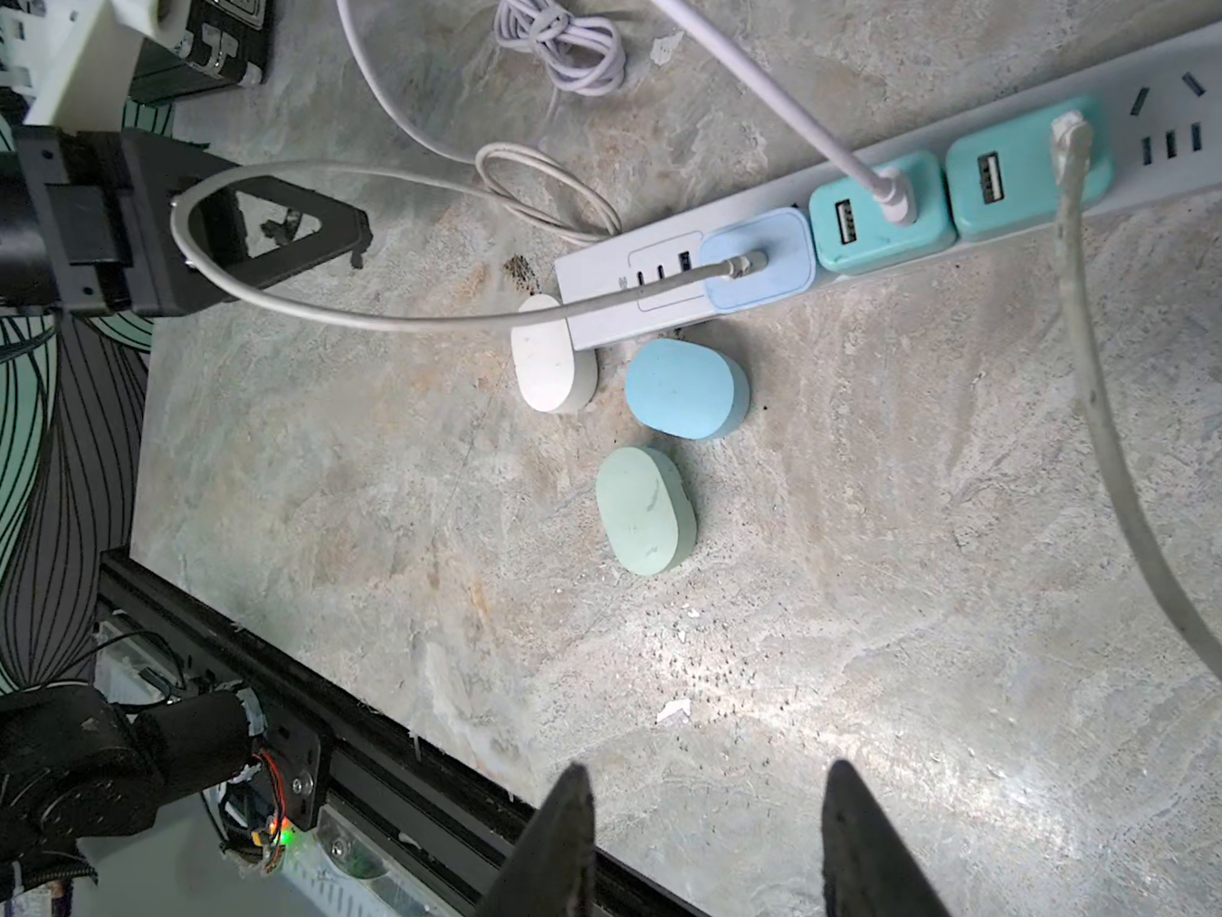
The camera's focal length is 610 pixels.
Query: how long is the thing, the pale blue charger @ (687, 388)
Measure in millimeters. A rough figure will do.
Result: 60 millimetres.
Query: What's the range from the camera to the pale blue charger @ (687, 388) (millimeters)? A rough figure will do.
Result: 277 millimetres.
